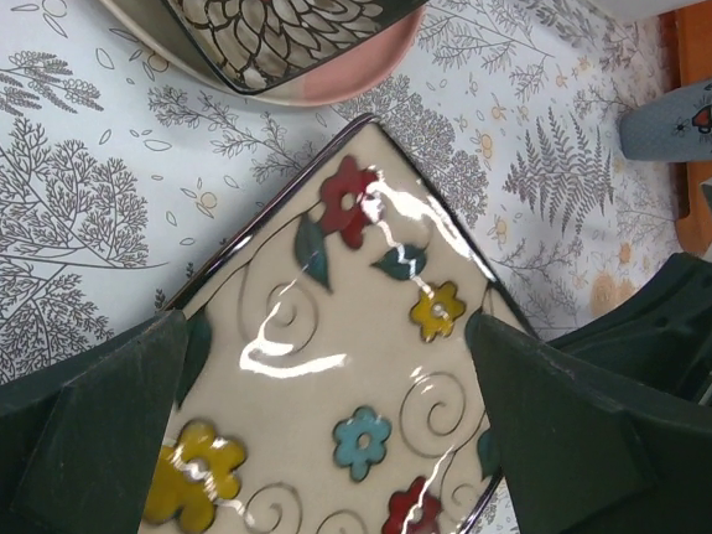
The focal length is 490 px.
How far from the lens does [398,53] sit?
0.878 feet

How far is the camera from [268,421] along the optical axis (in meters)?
0.219

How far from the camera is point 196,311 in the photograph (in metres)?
0.198

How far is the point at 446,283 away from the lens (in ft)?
0.871

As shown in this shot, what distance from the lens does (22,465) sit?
7.0 cm

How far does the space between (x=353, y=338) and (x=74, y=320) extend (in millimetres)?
124

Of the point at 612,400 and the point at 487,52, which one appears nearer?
the point at 612,400

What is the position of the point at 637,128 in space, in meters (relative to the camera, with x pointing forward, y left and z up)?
(0.432, -0.245, 0.121)

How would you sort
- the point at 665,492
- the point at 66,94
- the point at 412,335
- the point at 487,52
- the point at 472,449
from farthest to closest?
the point at 487,52 > the point at 472,449 > the point at 412,335 > the point at 66,94 > the point at 665,492

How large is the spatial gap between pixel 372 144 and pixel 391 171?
1.7 centimetres

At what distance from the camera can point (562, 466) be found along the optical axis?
0.094 m

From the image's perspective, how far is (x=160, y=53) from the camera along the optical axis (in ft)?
0.637

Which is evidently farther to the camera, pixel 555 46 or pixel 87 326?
pixel 555 46

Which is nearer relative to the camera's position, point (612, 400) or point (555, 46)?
point (612, 400)

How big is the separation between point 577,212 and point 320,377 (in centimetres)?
28.2

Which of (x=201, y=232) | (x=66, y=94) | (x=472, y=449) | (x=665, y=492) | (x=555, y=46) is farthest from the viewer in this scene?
(x=555, y=46)

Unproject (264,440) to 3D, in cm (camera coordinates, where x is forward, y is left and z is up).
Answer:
(21.8, 4.2, -7.9)

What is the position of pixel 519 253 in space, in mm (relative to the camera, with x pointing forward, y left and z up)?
(360, -119, 10)

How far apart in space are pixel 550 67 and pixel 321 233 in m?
0.268

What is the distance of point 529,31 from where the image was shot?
1.195ft

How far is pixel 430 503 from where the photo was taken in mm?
274

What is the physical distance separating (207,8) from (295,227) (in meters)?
0.096

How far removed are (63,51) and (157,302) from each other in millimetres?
107
